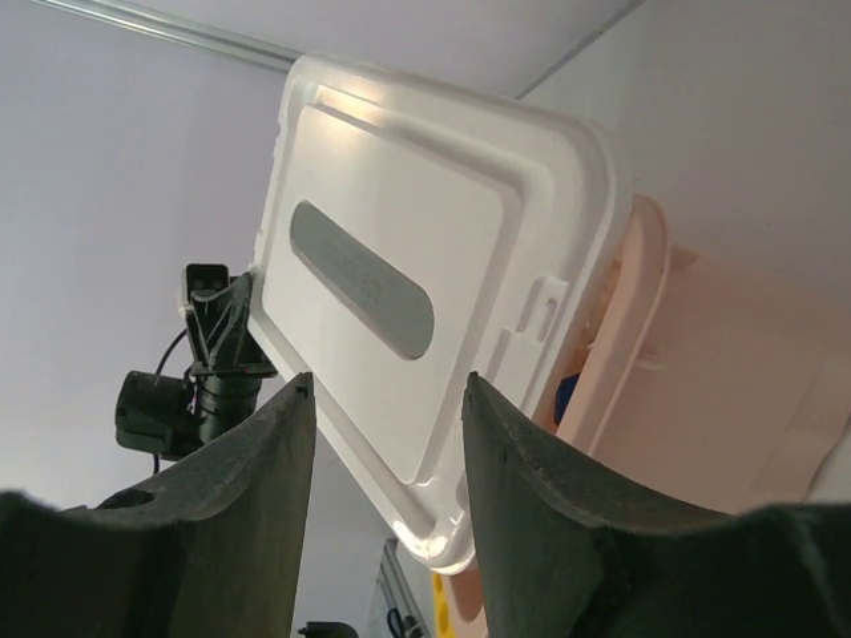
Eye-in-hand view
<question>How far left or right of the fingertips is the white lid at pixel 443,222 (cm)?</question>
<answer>Right: 2.3 centimeters</answer>
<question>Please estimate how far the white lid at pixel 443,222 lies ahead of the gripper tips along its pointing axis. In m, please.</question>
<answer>0.112 meters</answer>
